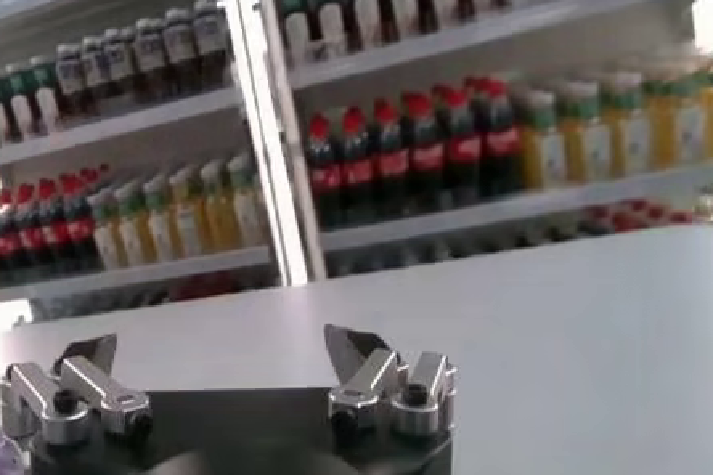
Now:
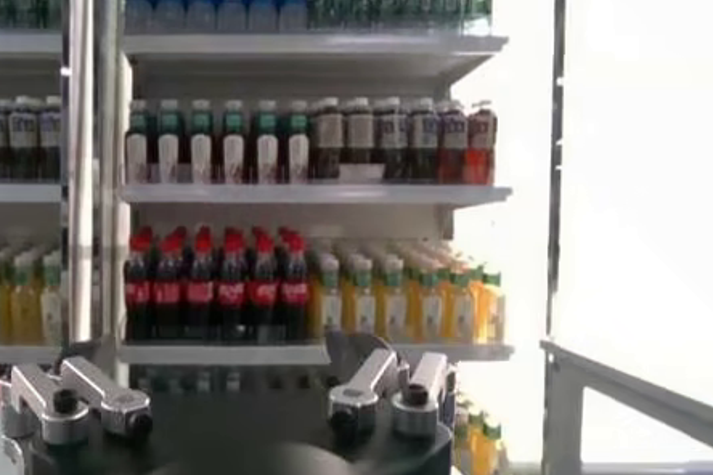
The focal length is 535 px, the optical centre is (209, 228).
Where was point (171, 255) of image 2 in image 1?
[354, 134]
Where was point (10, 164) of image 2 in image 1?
[175, 81]
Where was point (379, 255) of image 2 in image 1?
[606, 76]
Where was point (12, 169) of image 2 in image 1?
[177, 85]
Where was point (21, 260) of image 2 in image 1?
[207, 172]
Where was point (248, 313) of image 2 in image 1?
[450, 175]
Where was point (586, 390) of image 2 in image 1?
out of view
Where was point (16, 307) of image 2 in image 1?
[212, 217]
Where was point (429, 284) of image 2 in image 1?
[681, 94]
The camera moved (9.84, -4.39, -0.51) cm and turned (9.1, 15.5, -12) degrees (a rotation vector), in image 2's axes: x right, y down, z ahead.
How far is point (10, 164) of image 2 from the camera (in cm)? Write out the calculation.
Same point in image 1: (175, 81)
Lens distortion: small
Corrected for the turn = (175, 81) rotated by (-9.1, -15.5, 12) degrees = (52, 145)
Disparity in x = 52 - 10 = 42 px
Pixels from centre = 52 - 209 = -157 px
Depth = (focal length × move right - pixels from centre × move ahead) / disparity = (535 × 9.84 - (-157) × (-0.51)) / 42 = (5264.4 - 80.07) / 42 = 5184.33 / 42 = 123.4 cm
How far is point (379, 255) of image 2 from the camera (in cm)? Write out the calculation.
Same point in image 1: (606, 76)
Lens distortion: small
Corrected for the turn = (606, 76) rotated by (-9.1, -15.5, 12) degrees = (421, 237)
Disparity in x = 421 - 379 = 42 px
Pixels from centre = 421 - 209 = 212 px
Depth = (focal length × move right - pixels from centre × move ahead) / disparity = (535 × 9.84 - 212 × (-0.51)) / 42 = (5264.4 - (-108.12)) / 42 = 5372.52 / 42 = 127.9 cm
